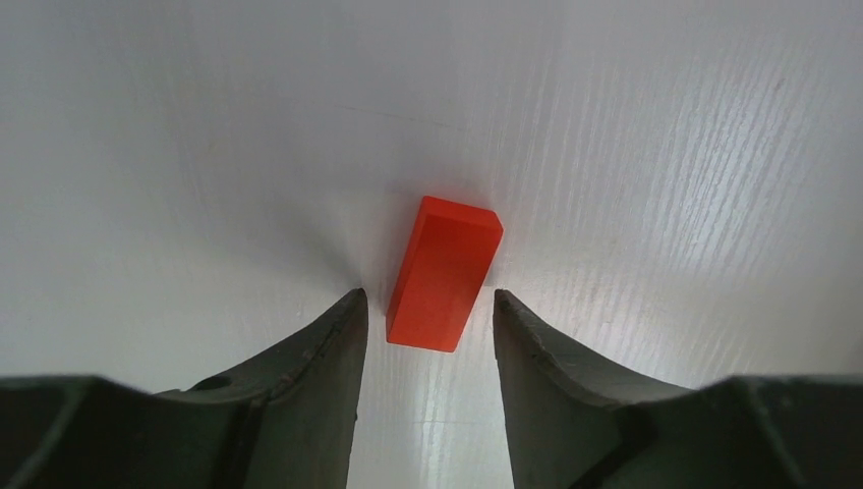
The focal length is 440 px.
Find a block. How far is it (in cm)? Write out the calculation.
Position in the image: (445, 272)
Edge pixels: (420, 347), (466, 204)
Size in pixels = √((466 − 420)² + (347 − 204)²) = 150 px
Actual size ≈ 5.1 cm
Depth = focal length × actual size ÷ size in pixels = 440 × 5.1 ÷ 150 = 15.0 cm
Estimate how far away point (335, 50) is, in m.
0.111
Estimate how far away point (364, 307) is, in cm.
13.2
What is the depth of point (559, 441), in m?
0.067
